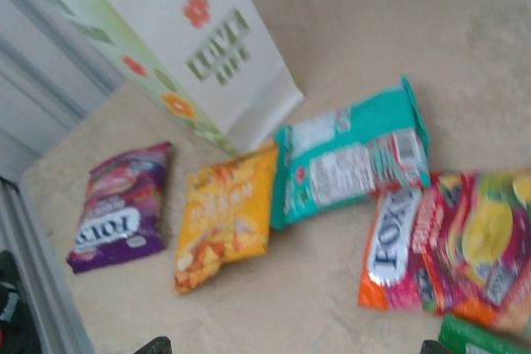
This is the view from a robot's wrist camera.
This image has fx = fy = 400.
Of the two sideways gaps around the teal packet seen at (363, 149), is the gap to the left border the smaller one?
no
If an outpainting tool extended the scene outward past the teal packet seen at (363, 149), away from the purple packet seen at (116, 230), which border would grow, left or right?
right
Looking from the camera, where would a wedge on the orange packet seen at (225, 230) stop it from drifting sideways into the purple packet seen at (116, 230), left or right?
left
